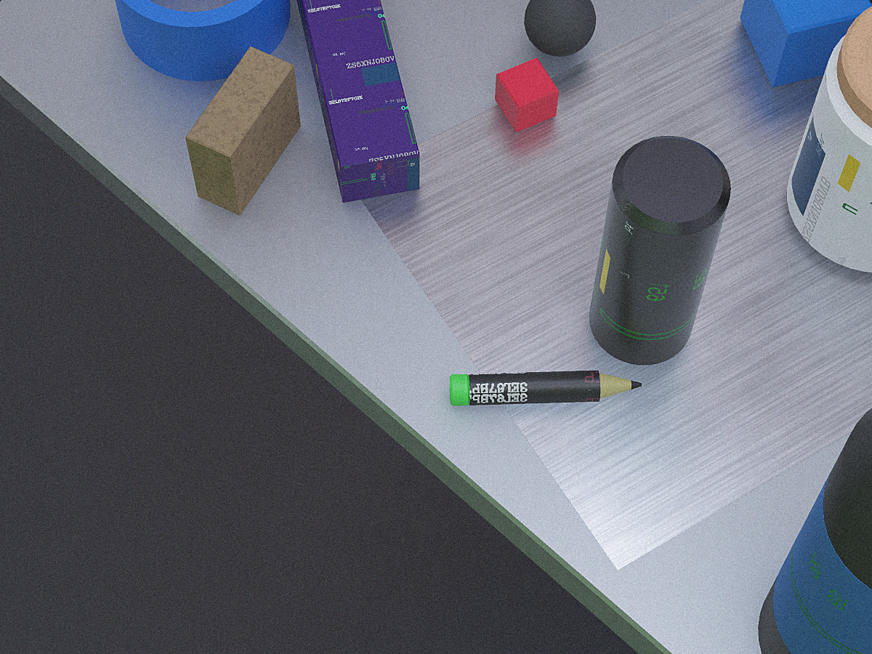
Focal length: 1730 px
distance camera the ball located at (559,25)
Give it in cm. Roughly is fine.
I'd say 94 cm.
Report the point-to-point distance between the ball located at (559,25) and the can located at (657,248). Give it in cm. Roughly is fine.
Looks like 21 cm.
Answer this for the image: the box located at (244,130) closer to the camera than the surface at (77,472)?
Yes.
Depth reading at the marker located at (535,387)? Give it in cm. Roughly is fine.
I'd say 85 cm.
